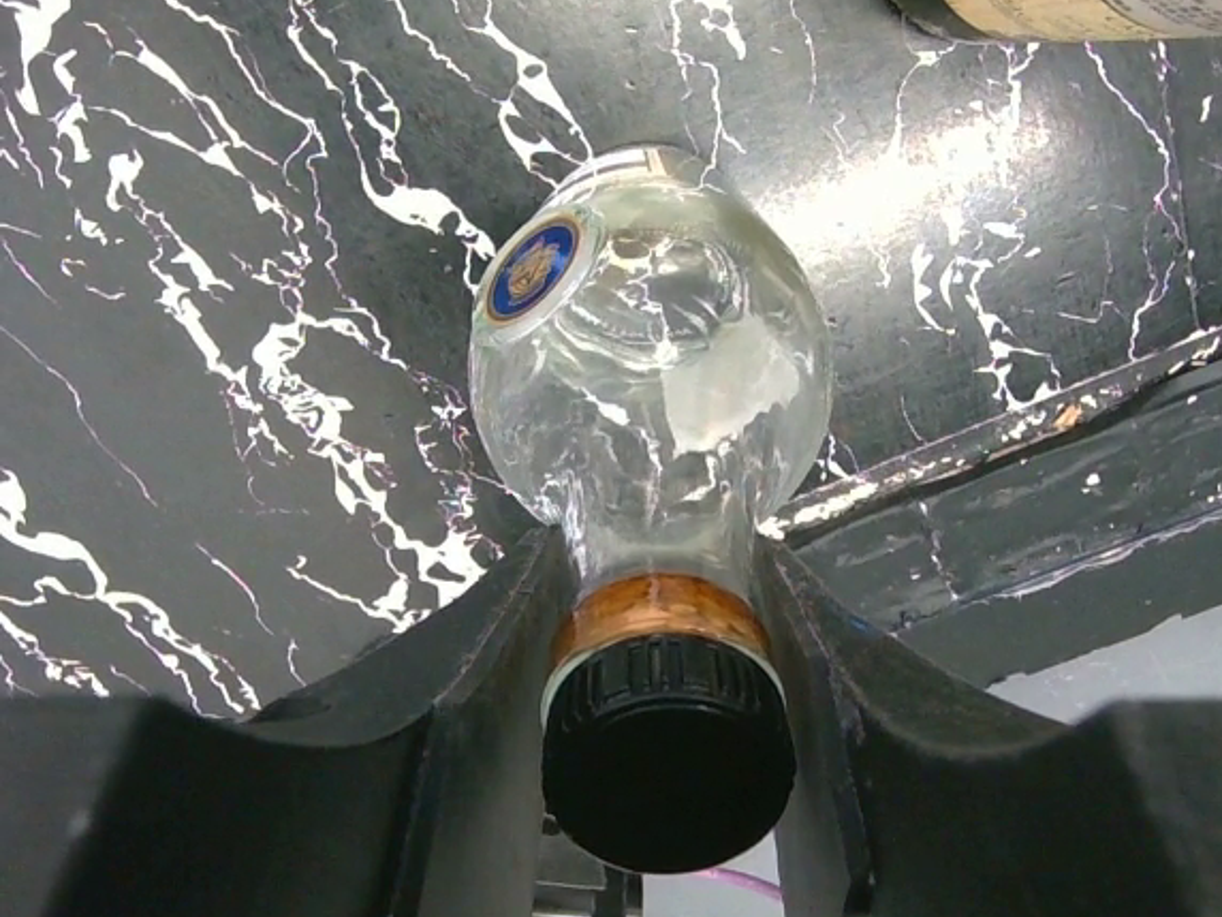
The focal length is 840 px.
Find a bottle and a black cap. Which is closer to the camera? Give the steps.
Bottle: pixel (652, 349), depth ≈ 15.4 cm
Black cap: pixel (667, 753), depth ≈ 9.8 cm
Compare the depths: 9.8 < 15.4
Closer: black cap
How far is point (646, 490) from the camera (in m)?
0.143
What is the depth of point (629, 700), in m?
0.097
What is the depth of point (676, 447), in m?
0.147
